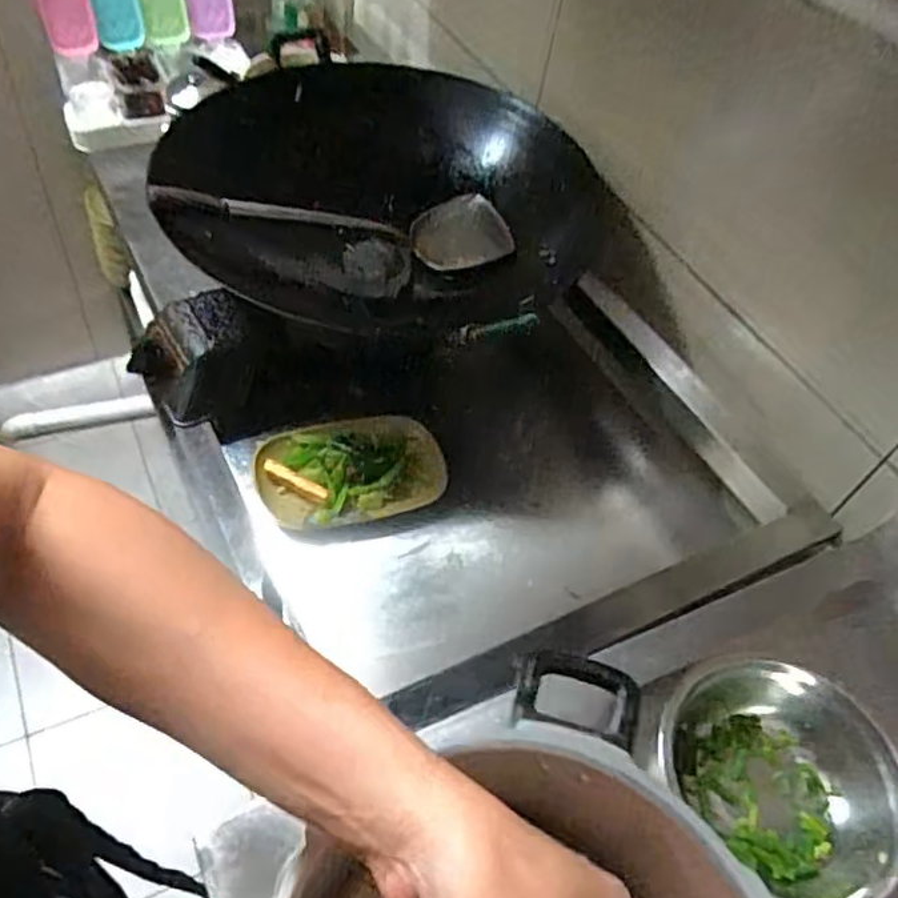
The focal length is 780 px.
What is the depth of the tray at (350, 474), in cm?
82.8
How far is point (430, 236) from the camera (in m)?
0.814
